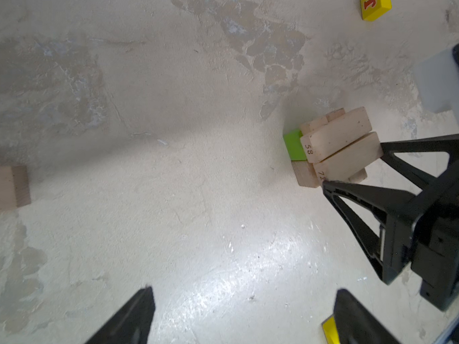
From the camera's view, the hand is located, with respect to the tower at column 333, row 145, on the left.
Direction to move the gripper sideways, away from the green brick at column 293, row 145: left.
